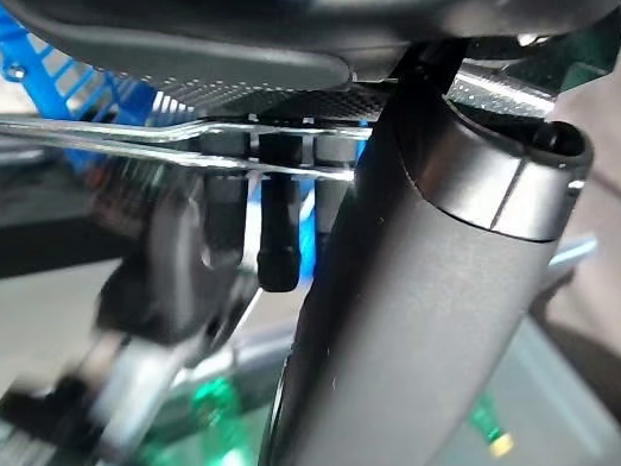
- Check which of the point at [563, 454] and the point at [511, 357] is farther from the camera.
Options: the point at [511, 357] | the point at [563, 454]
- the point at [511, 357]
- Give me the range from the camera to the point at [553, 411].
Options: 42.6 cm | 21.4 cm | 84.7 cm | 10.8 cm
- 84.7 cm
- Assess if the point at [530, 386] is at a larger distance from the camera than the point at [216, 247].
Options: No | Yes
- Yes
